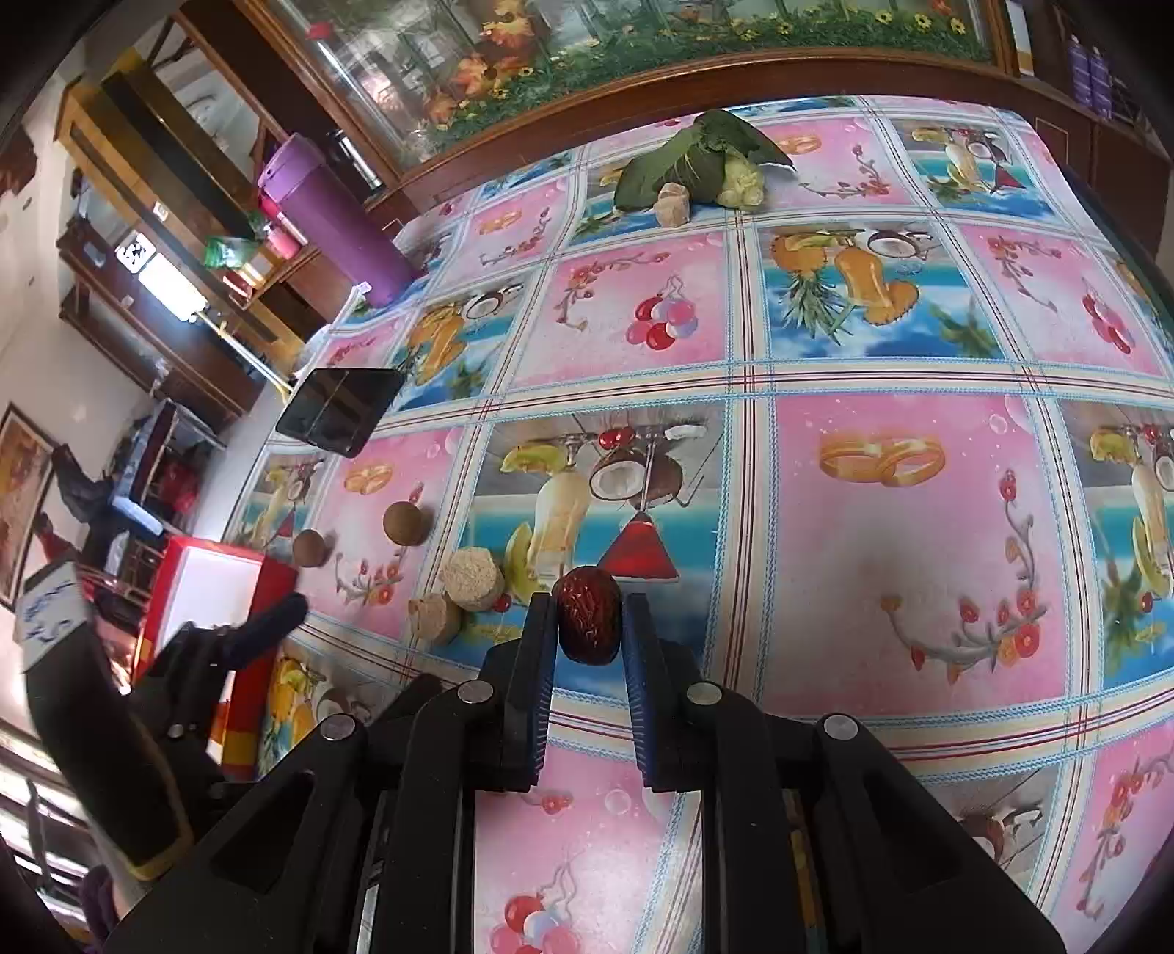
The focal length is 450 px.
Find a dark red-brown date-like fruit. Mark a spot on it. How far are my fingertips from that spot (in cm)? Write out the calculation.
Where the fingertips would meet: pixel (587, 614), depth ≈ 12.9 cm
Dark red-brown date-like fruit: pixel (585, 594), depth ≈ 12.2 cm
Ahead = object depth - fingertip depth = 12.2 - 12.9 = -0.7 cm
Right of the fingertips ≈ -0.1 cm
Down from the fingertips ≈ -0.8 cm
Distance = √(ahead² + right² + down²) = √((-0.7)² + (-0.1)² + (-0.8)²) = 1.1 cm
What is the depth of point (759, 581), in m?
0.15
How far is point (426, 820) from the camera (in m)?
0.05
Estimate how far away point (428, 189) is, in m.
1.10
